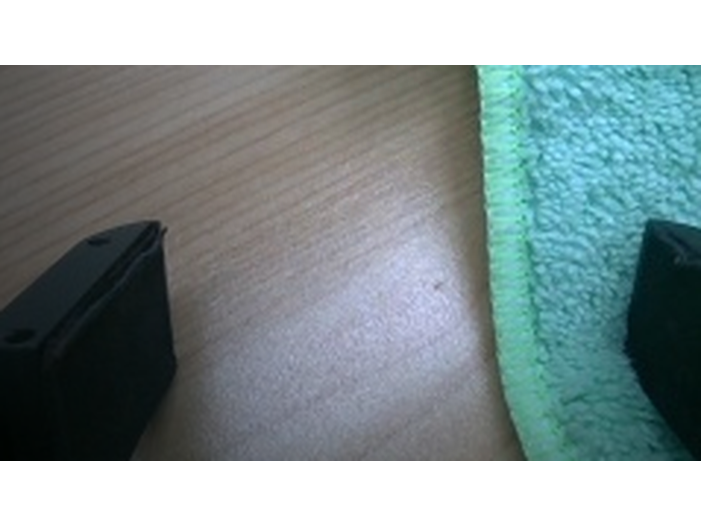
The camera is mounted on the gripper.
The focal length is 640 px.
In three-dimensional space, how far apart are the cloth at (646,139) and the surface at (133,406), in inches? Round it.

approx. 3 inches

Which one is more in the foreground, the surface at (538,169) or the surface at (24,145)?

the surface at (538,169)

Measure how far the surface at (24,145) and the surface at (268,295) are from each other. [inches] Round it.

approx. 2 inches

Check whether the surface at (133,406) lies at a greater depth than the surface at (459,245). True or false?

false

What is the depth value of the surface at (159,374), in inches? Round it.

approx. 4 inches

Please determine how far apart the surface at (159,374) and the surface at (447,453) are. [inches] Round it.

approx. 2 inches

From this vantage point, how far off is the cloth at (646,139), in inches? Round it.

approx. 4 inches

